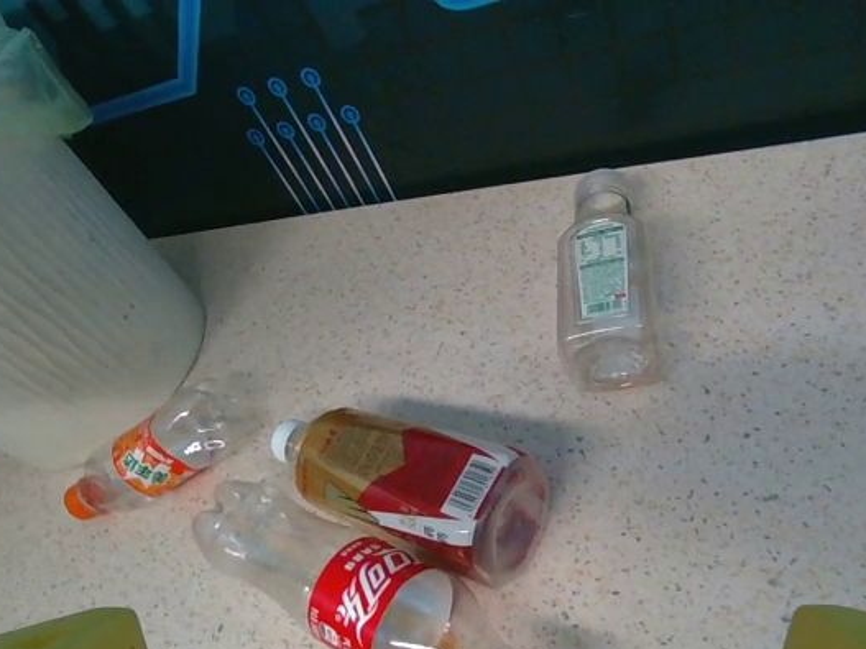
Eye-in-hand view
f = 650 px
Carrying the red-capped bottle near (368, 608) to the orange-labelled bottle near (147, 460) means a horizontal move to the left in the frame.
the red-capped bottle near (368, 608) is the destination; in depth from the camera, the orange-labelled bottle near (147, 460) goes closer
In image terms, the vertical direction the red-capped bottle near (368, 608) must move to reach the orange-labelled bottle near (147, 460) is up.
